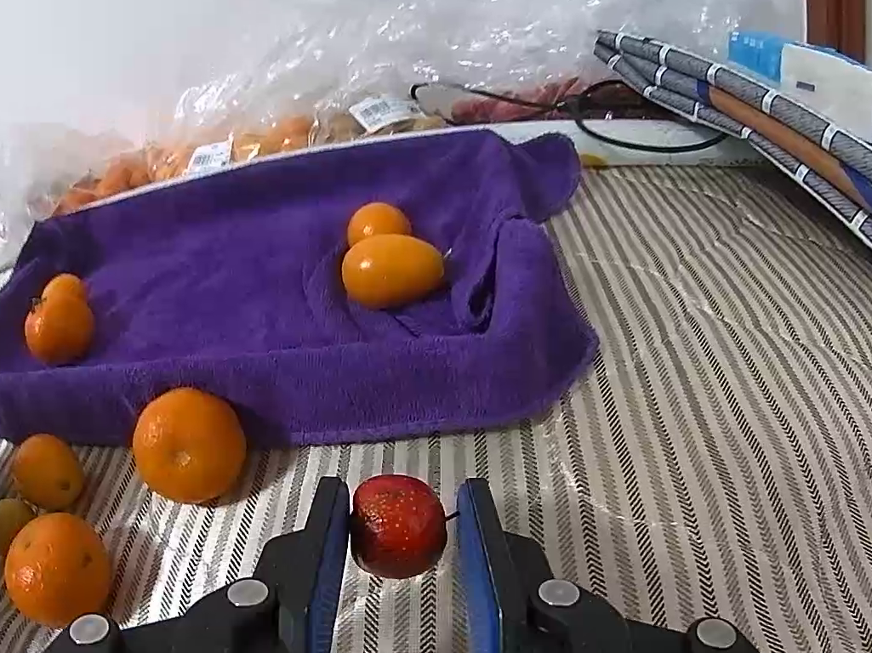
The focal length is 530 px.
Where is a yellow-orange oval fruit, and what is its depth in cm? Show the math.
Position in the image: (384, 271)
Endpoints: (341, 272), (443, 272)
Size in the image = 443 − 341 = 102 px
Real size ≈ 4.3 cm
Depth = focal length × real size ÷ size in the image = 530 × 4.3 ÷ 102 = 22.3 cm
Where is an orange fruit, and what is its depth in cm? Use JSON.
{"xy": [186, 440], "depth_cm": 16.1}
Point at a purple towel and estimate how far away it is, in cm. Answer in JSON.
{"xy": [214, 279], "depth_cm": 28.7}
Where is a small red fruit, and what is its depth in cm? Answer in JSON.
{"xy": [399, 528], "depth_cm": 11.0}
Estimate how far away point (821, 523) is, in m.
0.120
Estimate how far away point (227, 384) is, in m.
0.176
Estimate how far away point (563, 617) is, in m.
0.071
